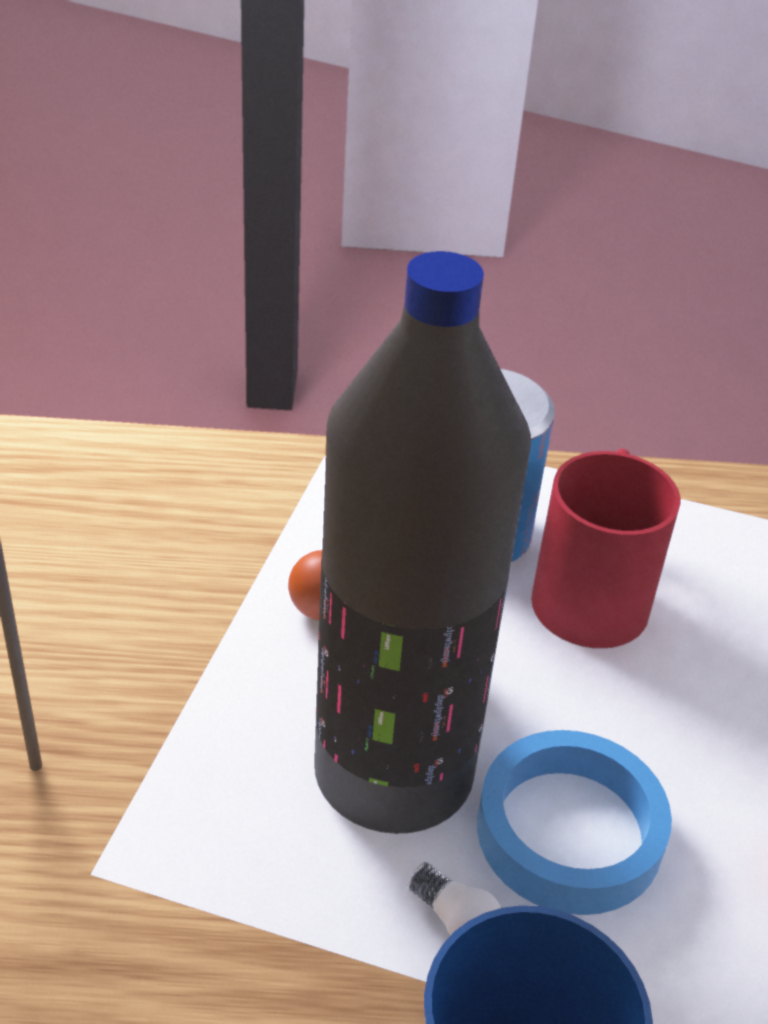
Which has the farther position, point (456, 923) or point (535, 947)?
point (456, 923)

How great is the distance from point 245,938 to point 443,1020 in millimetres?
128

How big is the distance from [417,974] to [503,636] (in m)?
0.23

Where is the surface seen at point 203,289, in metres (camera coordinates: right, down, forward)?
(-0.356, -0.438, 2.575)

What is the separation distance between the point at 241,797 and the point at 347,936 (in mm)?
98

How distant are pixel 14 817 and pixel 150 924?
0.10 m

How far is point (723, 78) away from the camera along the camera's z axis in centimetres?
303.1

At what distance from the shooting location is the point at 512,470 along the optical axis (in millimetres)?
541

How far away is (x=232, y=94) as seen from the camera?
3250 millimetres

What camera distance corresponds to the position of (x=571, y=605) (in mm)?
772

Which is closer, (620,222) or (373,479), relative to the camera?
(373,479)

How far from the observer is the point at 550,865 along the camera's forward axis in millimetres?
645

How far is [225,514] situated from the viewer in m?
0.86

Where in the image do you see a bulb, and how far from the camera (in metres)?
(450, 897), 0.629 metres

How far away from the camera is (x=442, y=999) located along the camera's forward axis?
0.53 metres

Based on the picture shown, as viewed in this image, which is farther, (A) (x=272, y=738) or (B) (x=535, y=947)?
(A) (x=272, y=738)

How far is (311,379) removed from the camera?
2372mm

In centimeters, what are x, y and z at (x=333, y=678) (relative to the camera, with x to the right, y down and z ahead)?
(-2.4, 8.0, 62.9)
